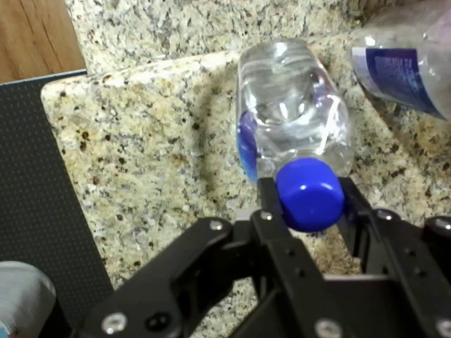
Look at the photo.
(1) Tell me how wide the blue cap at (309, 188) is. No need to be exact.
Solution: 3 cm
